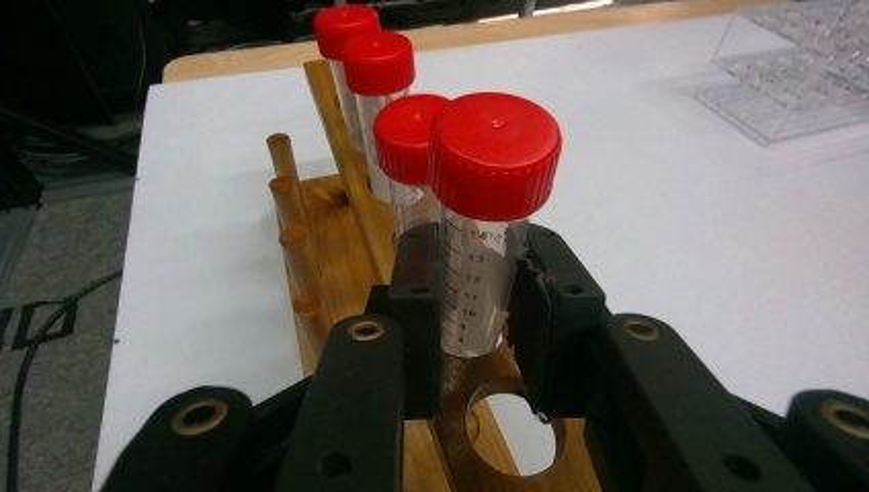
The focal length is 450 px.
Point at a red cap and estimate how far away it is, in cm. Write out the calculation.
Position in the image: (497, 134)
Edge pixels: (431, 156), (558, 156)
Apparent size = 558 - 431 = 127 px
True size: about 2.0 cm
Depth = focal length * true size / apparent size = 450 * 2.0 / 127 = 7.1 cm
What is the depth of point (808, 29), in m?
0.31
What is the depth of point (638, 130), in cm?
34.3
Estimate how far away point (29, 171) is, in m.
1.17
